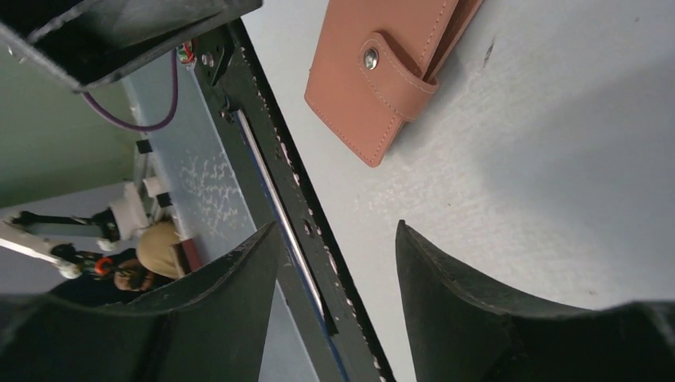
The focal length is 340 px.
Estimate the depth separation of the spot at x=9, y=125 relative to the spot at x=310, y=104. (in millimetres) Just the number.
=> 1024
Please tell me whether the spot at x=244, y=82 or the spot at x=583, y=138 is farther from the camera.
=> spot at x=244, y=82
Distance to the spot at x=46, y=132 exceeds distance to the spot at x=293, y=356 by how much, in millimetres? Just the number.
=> 944
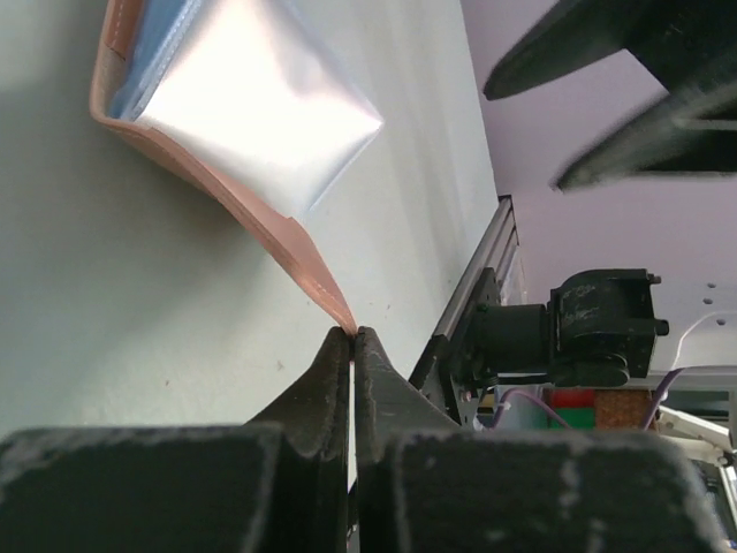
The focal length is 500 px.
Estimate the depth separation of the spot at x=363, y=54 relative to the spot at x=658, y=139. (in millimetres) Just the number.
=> 170
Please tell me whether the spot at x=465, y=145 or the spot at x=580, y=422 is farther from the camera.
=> spot at x=580, y=422
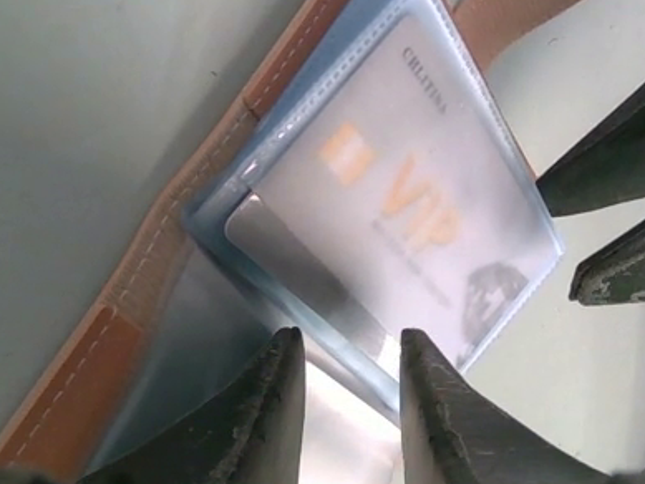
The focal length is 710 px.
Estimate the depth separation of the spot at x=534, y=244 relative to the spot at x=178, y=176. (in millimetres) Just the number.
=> 53
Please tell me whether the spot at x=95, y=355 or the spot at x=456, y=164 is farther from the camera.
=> spot at x=456, y=164
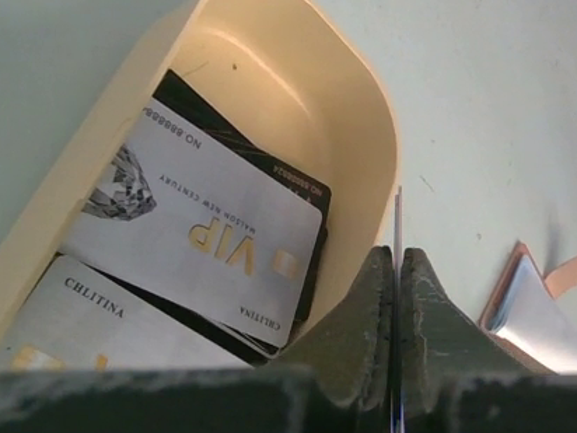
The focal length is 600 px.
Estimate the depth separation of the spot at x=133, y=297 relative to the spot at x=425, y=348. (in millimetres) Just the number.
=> 97
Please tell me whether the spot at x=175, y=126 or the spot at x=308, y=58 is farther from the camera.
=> spot at x=308, y=58
